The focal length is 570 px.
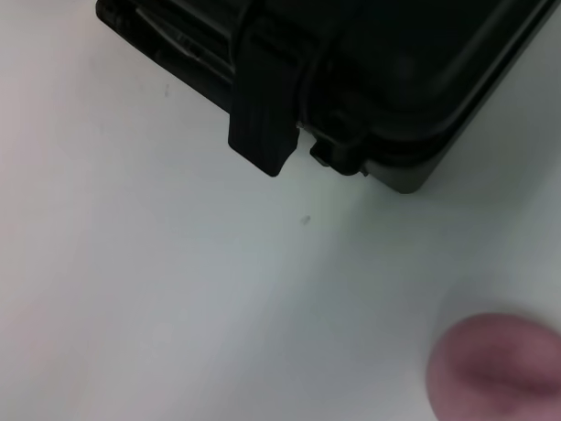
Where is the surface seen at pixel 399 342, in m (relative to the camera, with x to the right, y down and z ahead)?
(0.060, 0.067, 0.290)

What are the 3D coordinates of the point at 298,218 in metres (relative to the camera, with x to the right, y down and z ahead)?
(0.010, 0.004, 0.307)

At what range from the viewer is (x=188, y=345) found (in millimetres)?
311

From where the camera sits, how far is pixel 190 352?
311mm

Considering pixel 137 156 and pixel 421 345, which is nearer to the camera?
pixel 421 345

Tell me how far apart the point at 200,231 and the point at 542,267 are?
0.579ft

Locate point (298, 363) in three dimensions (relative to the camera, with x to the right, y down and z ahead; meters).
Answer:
(0.009, 0.080, 0.299)

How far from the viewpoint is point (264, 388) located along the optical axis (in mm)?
301

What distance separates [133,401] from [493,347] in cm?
19.0

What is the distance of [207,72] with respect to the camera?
30.7 cm

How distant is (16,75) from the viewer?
370mm

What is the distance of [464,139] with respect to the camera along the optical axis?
0.972 ft

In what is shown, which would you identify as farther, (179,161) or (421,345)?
(179,161)

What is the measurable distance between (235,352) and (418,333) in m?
0.096

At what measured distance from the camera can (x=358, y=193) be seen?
0.992ft

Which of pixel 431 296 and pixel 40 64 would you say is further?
pixel 40 64

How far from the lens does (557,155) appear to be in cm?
28.8

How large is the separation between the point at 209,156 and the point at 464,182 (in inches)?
5.51

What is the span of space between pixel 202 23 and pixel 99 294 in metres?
0.174

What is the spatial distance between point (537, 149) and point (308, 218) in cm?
11.9

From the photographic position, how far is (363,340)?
0.963 ft
